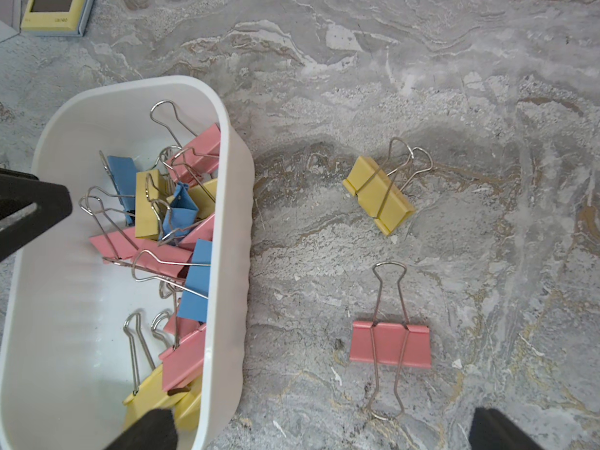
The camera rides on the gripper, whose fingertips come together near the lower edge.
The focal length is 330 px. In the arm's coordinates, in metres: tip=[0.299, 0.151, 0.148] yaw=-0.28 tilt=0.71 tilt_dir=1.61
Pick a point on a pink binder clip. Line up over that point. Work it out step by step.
Pink binder clip: pixel (394, 344)
Spot straight below the gripper: (375, 364)
Gap right in the picture ≈ 0.012 m
Gap up in the picture ≈ 0.012 m
Picture right, in the arm's axes = (cos(yaw), sin(yaw)) = (cos(-0.28), sin(-0.28)) = (0.961, -0.276)
Picture up, in the arm's axes = (-sin(yaw), cos(yaw)) = (0.276, 0.961)
Move = gap right × picture right + gap up × picture up = 0.012 × (0.961, -0.276) + 0.012 × (0.276, 0.961) = (0.015, 0.008) m
Goal = tip + move = (0.299, 0.151) + (0.015, 0.008) = (0.314, 0.159) m
Length of the move = √(0.015² + 0.008²) = 0.017 m
Lined up before moving (within 0.02 m)? 0.017 < 0.02, so yes
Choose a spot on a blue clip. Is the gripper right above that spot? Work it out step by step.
Blue clip: pixel (193, 307)
Spot straight below the gripper: (375, 364)
Gap right in the picture ≈ -0.117 m
Gap up in the picture ≈ 0.033 m
Picture right, in the arm's axes = (cos(yaw), sin(yaw)) = (cos(-0.28), sin(-0.28)) = (0.961, -0.276)
Picture up, in the arm's axes = (-sin(yaw), cos(yaw)) = (0.276, 0.961)
Move = gap right × picture right + gap up × picture up = -0.117 × (0.961, -0.276) + 0.033 × (0.276, 0.961) = (-0.103, 0.064) m
Goal = tip + move = (0.299, 0.151) + (-0.103, 0.064) = (0.196, 0.215) m
Length of the move = √((-0.103)² + 0.064²) = 0.121 m
Lined up (within 0.02 m)? 0.121 ≥ 0.02, so no
